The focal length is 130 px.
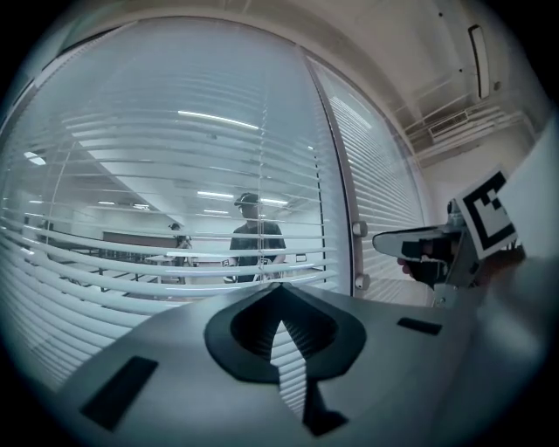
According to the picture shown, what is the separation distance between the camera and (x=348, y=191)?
0.24 metres

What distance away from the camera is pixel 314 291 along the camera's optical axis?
87mm

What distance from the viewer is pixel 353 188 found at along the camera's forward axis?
0.25 meters

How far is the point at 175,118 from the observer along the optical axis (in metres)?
0.13

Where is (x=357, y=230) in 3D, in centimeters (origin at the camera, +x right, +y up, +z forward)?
(13.9, -1.4, 21.8)

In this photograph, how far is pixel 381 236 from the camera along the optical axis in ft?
0.57

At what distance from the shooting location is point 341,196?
0.23 m

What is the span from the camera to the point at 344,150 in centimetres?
26.6

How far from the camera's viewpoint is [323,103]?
0.29 meters

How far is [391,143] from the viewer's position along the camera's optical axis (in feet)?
1.98
